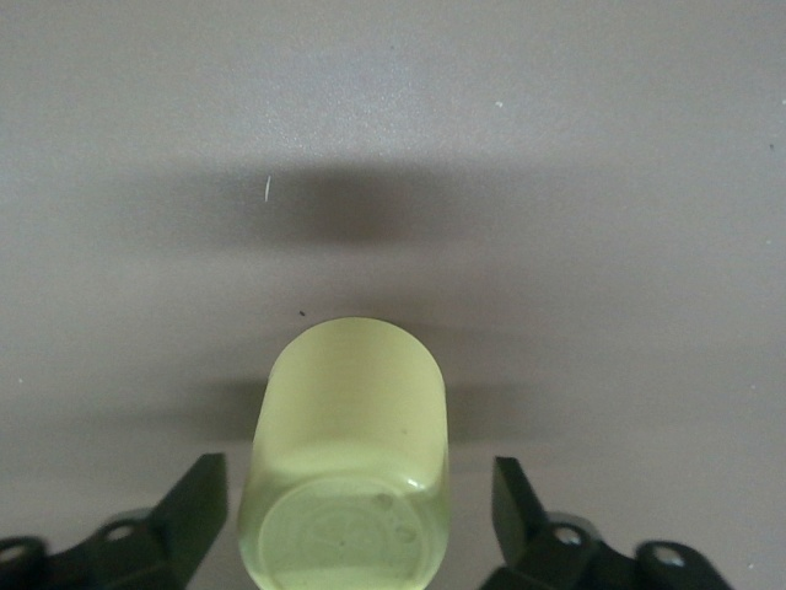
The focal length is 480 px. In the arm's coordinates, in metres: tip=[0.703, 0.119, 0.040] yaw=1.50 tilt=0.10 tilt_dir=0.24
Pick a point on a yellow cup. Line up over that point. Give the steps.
Yellow cup: pixel (350, 467)
Where the gripper would land: (364, 470)
Offset right in the picture ≈ -0.002 m
Offset up in the picture ≈ 0.028 m
Picture right, in the arm's axes = (cos(yaw), sin(yaw)) = (cos(1.50), sin(1.50)) = (0.071, 0.997)
Picture up, in the arm's axes = (-sin(yaw), cos(yaw)) = (-0.997, 0.071)
Move = offset right × picture right + offset up × picture up = -0.002 × (0.071, 0.997) + 0.028 × (-0.997, 0.071) = (-0.028, 0.000) m
Target = tip + move = (0.703, 0.119) + (-0.028, 0.000) = (0.675, 0.119) m
Distance to move = √((-0.028)² + 0.000²) = 0.028 m
Lined up before moving (within 0.02 m)? 0.028 ≥ 0.02, so no
